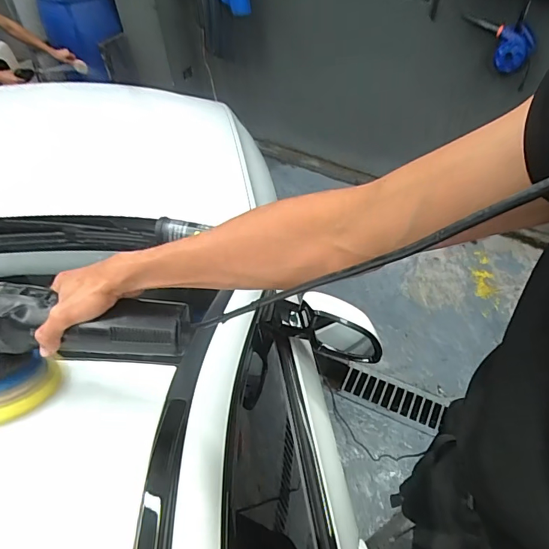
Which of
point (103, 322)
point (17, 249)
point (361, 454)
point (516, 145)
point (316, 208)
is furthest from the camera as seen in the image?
point (361, 454)

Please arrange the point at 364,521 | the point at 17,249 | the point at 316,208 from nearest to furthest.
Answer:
the point at 316,208
the point at 17,249
the point at 364,521

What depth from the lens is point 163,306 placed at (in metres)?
0.528

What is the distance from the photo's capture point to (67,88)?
242.1 cm

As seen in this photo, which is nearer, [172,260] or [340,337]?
[172,260]

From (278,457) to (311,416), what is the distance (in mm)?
1163

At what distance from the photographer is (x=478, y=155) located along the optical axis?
0.283 meters

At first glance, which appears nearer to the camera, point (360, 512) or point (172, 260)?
point (172, 260)

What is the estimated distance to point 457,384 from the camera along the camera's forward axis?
2190 millimetres

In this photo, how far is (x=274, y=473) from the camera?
82.32 inches

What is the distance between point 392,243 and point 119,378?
1.508ft

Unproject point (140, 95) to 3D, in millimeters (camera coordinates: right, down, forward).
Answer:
(-671, -901, 2400)

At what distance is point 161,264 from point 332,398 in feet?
6.243

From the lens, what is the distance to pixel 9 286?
1.706ft

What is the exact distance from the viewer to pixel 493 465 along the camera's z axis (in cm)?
33.0

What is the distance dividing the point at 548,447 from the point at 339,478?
836 mm

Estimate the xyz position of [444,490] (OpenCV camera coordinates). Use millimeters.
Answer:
(229, 290, 531)

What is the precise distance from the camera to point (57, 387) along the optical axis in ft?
1.887

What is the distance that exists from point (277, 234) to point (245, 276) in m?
0.055

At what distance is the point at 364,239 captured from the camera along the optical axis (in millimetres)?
361

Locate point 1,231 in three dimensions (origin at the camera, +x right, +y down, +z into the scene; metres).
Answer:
(-0.798, -0.117, 1.374)

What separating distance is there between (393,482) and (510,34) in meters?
2.026

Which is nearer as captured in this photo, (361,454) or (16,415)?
(16,415)
